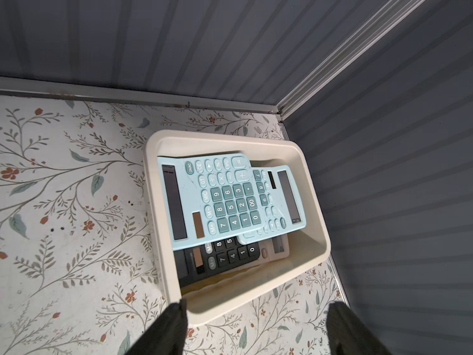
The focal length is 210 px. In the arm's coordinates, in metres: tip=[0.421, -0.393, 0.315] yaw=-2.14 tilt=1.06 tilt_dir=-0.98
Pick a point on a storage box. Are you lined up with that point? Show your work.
Storage box: pixel (223, 297)
Where the gripper would land if lowered straight down: (134, 307)
Offset right in the image ≈ 0.074 m
Offset up in the image ≈ 0.011 m
Image right, in the arm's axes = (cos(yaw), sin(yaw)) = (cos(-2.14), sin(-2.14)) = (-0.539, -0.842)
Image up, in the arm's axes = (-sin(yaw), cos(yaw)) = (0.842, -0.539)
Move = offset right * image right + offset up * image up = 0.074 * (-0.539, -0.842) + 0.011 * (0.842, -0.539) = (-0.031, -0.068) m
Goal = tip + move = (0.421, -0.393) + (-0.031, -0.068) = (0.390, -0.461) m
Length of the move = sqrt((-0.031)^2 + (-0.068)^2) = 0.075 m
Lined up (within 0.02 m)? 0.075 >= 0.02, so no
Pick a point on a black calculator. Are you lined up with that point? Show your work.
Black calculator: pixel (212, 258)
Where the gripper would land if lowered straight down: (134, 307)
Offset right in the image ≈ 0.073 m
Offset up in the image ≈ 0.059 m
Image right, in the arm's axes = (cos(yaw), sin(yaw)) = (cos(-2.14), sin(-2.14)) = (-0.539, -0.842)
Image up, in the arm's axes = (-sin(yaw), cos(yaw)) = (0.842, -0.539)
Move = offset right * image right + offset up * image up = 0.073 * (-0.539, -0.842) + 0.059 * (0.842, -0.539) = (0.010, -0.093) m
Goal = tip + move = (0.421, -0.393) + (0.010, -0.093) = (0.431, -0.486) m
Length of the move = sqrt(0.010^2 + (-0.093)^2) = 0.094 m
Lined up (within 0.02 m)? 0.094 >= 0.02, so no
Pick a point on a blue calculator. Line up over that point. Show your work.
Blue calculator: pixel (227, 198)
Where the gripper would land if lowered straight down: (134, 307)
Offset right in the image ≈ 0.072 m
Offset up in the image ≈ 0.131 m
Image right, in the arm's axes = (cos(yaw), sin(yaw)) = (cos(-2.14), sin(-2.14)) = (-0.539, -0.842)
Image up, in the arm's axes = (-sin(yaw), cos(yaw)) = (0.842, -0.539)
Move = offset right * image right + offset up * image up = 0.072 * (-0.539, -0.842) + 0.131 * (0.842, -0.539) = (0.071, -0.131) m
Goal = tip + move = (0.421, -0.393) + (0.071, -0.131) = (0.492, -0.524) m
Length of the move = sqrt(0.071^2 + (-0.131)^2) = 0.149 m
Lined up before the move (within 0.02 m)? 0.149 >= 0.02, so no
